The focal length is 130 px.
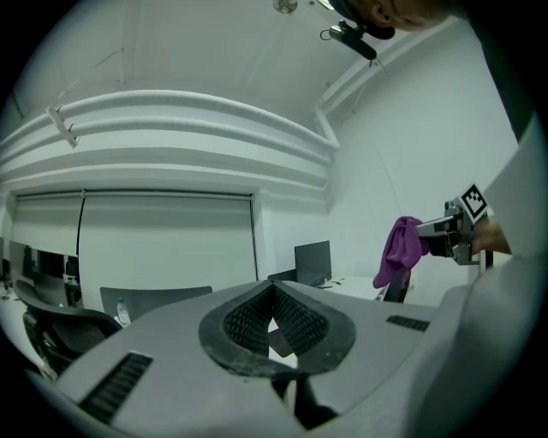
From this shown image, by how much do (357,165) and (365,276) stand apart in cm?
134.7

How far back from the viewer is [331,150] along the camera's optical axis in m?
1.06

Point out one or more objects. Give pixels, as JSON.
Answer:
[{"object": "purple cloth", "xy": [399, 249]}]

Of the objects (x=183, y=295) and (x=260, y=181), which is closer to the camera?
(x=183, y=295)

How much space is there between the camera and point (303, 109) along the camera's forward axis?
66.64 inches

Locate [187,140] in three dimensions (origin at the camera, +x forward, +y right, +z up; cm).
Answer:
(84.3, -68.3, 62.7)

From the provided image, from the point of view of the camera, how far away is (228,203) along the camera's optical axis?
1.22m

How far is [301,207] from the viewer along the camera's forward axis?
4.696 ft

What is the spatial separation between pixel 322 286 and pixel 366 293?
463mm

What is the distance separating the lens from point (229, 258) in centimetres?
110.5

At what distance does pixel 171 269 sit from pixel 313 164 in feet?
6.20

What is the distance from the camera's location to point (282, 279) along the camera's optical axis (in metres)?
1.01

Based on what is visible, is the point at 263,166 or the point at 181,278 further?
the point at 263,166

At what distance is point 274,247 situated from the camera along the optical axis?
3.670ft

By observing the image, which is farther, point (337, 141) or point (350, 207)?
point (350, 207)

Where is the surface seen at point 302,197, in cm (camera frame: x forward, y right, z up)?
(147.9, 35.5, 24.4)

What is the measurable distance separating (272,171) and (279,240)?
0.72m

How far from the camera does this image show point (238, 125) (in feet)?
3.95
